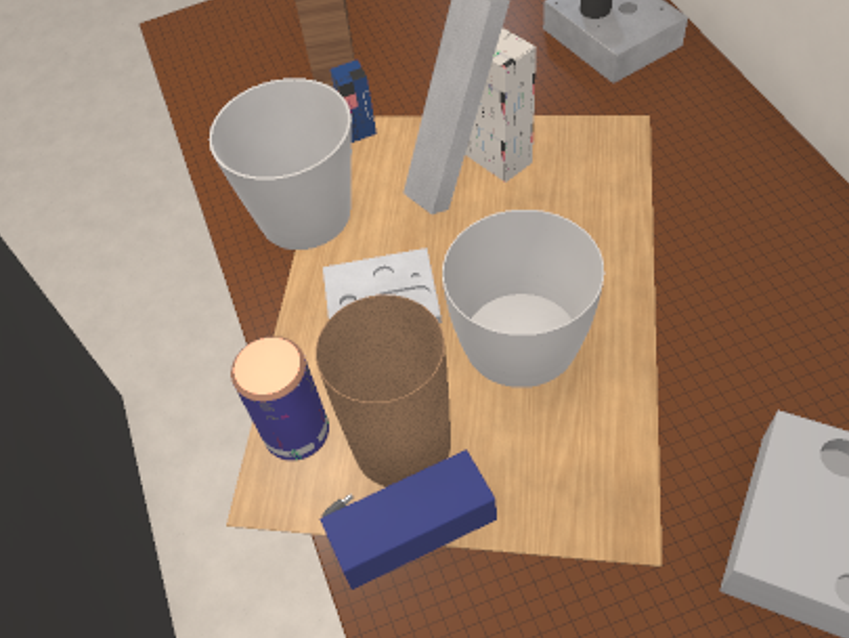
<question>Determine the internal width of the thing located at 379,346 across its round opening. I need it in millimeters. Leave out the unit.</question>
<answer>101</answer>
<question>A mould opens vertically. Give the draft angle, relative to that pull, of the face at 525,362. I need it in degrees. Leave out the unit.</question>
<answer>7</answer>
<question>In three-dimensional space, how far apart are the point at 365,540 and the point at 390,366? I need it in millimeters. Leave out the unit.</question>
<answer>164</answer>
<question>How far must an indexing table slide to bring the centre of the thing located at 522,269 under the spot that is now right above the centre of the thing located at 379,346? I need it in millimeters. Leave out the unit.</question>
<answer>164</answer>
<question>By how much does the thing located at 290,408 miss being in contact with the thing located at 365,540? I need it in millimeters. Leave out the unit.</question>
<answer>83</answer>
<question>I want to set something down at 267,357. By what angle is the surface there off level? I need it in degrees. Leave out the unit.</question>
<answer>0</answer>
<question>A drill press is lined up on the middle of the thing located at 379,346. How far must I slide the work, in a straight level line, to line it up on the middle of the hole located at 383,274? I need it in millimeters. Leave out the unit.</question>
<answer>199</answer>
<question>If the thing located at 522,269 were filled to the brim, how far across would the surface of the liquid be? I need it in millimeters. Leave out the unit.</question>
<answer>141</answer>
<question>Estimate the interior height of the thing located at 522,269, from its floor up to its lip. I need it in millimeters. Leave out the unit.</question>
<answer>109</answer>
